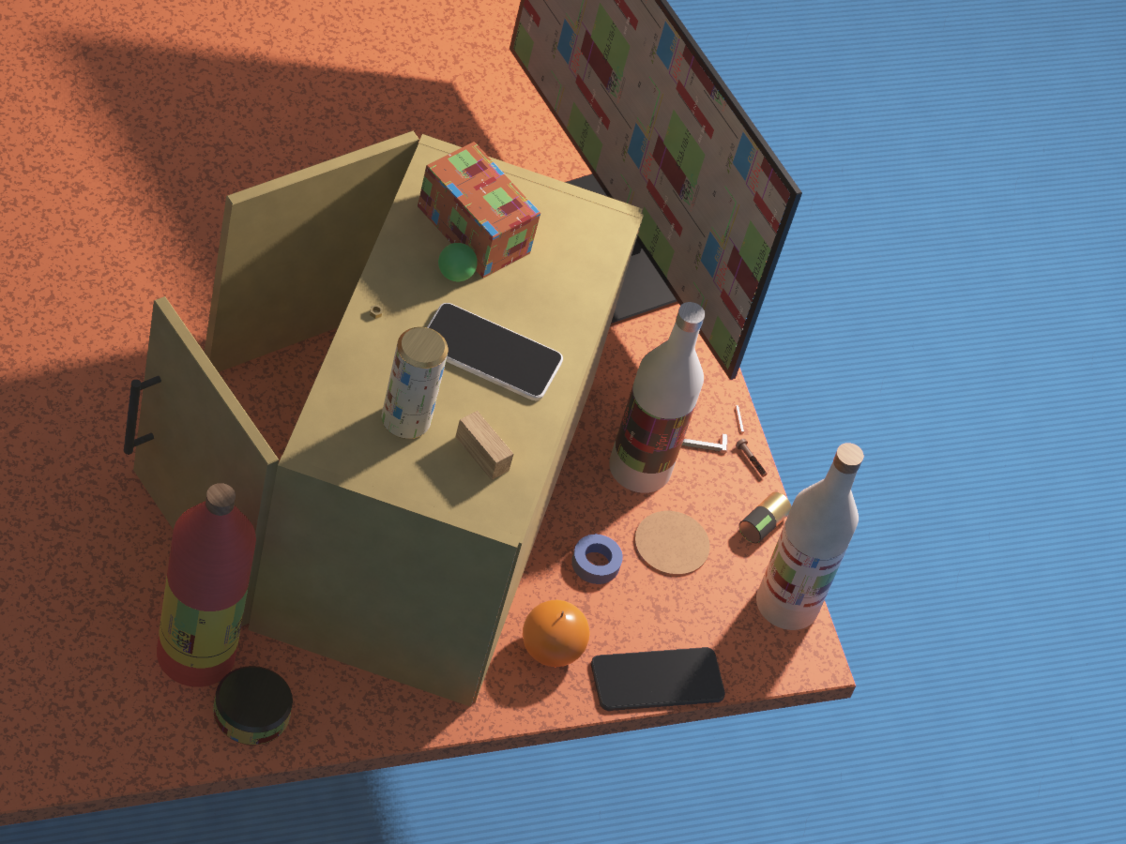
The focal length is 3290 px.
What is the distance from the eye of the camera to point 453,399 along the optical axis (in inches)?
138.75

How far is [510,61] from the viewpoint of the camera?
4.268 metres

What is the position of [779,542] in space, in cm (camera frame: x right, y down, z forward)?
(24.6, 13.7, 373.9)

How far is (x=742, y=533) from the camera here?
12.729 feet

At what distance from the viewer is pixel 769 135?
17.225 ft

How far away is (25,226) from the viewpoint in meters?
3.971

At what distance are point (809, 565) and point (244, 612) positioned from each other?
0.637m

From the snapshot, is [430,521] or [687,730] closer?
[430,521]

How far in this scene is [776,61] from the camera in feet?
17.549

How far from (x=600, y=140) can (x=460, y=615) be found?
0.746 m

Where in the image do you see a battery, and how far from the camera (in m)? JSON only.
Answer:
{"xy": [765, 517], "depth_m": 3.866}

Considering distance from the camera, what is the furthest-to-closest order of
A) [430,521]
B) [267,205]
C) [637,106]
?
[637,106], [267,205], [430,521]

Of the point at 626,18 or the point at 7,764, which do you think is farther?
the point at 626,18

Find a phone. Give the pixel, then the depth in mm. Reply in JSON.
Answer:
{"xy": [495, 352], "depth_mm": 3561}

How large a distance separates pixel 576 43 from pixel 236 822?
1146 mm

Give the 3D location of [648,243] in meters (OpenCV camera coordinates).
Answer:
(0.104, -0.217, 3.993)

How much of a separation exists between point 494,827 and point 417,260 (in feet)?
3.528

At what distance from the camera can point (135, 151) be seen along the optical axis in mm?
4069

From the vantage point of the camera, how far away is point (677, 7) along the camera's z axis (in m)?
5.383
